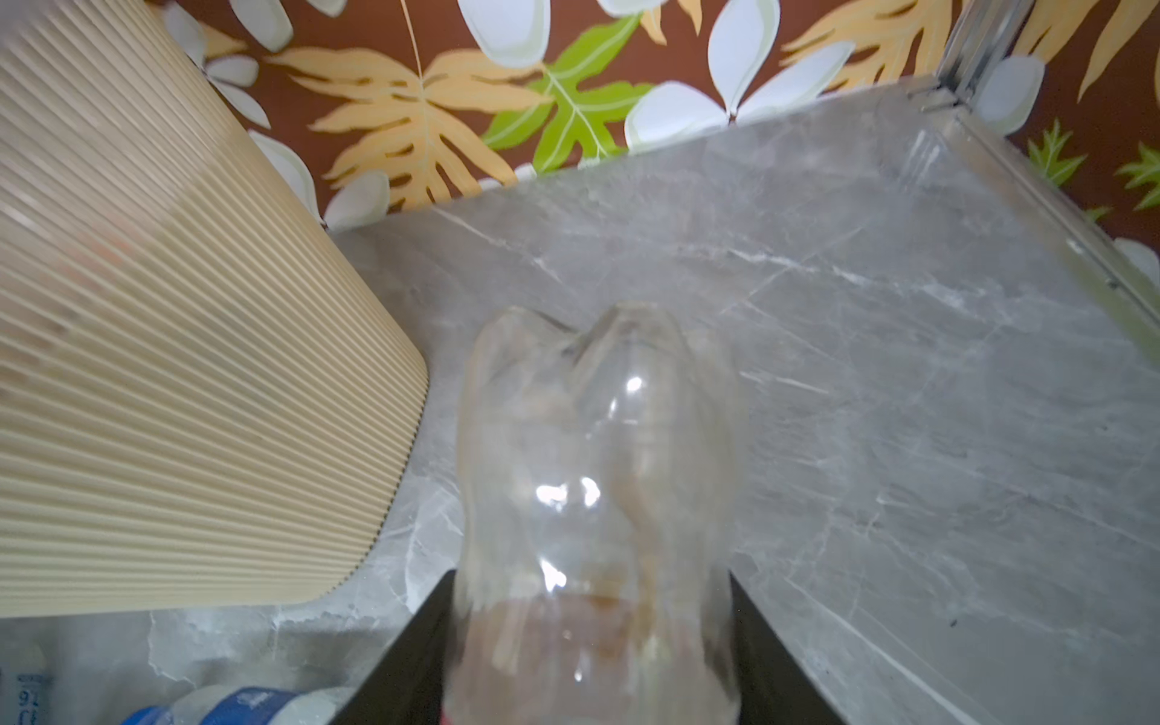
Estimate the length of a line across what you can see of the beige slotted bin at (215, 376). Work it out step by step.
Actual span ≈ 23.2 cm
Edges: (213, 91), (213, 604)
Apparent span = 604 − 91 = 513 px
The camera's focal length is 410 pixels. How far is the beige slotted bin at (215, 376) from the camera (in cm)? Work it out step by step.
Depth = focal length × actual span / apparent span = 410 × 23.2 / 513 = 18.5 cm
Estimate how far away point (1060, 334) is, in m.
0.256
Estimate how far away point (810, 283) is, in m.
0.311
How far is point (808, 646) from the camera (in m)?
0.209
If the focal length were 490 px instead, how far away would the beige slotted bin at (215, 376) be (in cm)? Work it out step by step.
Depth = focal length × actual span / apparent span = 490 × 23.2 / 513 = 22.2 cm
